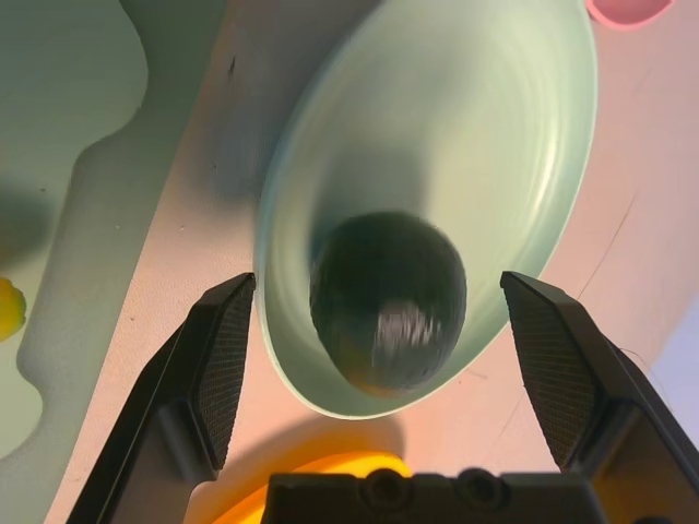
Q1. Measure the width of the small dark green avocado from the image.
[a] 112 mm [b] 57 mm [c] 15 mm [d] 29 mm
A1. b

Q2. Say the depth of the small dark green avocado.
[a] 295 mm [b] 145 mm [c] 71 mm
A2. b

